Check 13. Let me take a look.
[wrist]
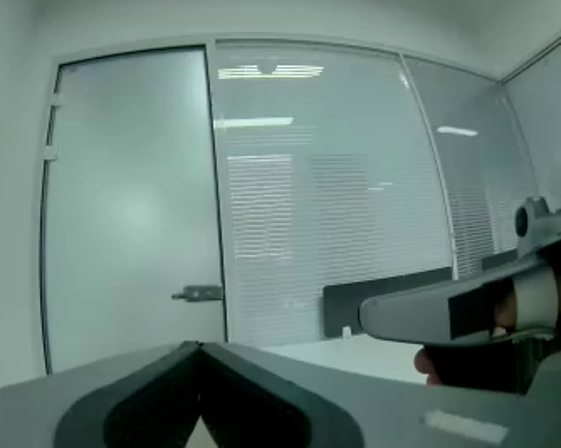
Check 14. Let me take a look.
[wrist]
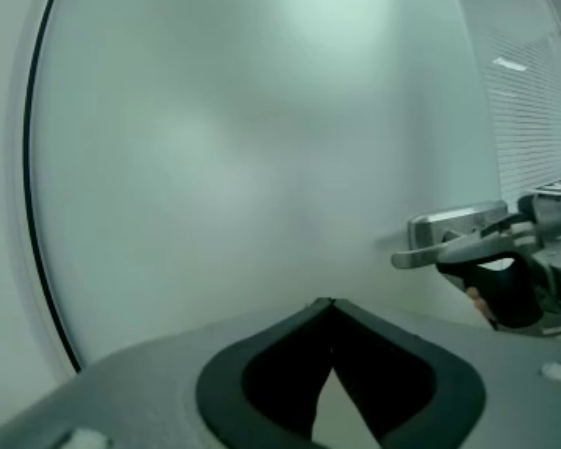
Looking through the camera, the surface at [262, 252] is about 44.2 cm away.
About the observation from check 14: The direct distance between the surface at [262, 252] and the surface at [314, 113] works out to 28.1 cm.
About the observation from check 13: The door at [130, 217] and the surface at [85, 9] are 153.3 cm apart.
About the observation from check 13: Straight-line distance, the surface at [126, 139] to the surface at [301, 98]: 91.7 cm.
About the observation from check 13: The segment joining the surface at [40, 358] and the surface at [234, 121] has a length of 148.6 cm.
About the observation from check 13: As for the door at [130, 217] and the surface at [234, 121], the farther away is the surface at [234, 121].
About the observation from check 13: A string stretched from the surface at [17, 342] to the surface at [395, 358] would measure 166.8 cm.
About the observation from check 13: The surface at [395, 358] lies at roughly 97.5 cm from the camera.
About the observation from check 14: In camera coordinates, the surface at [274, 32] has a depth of 37.7 cm.
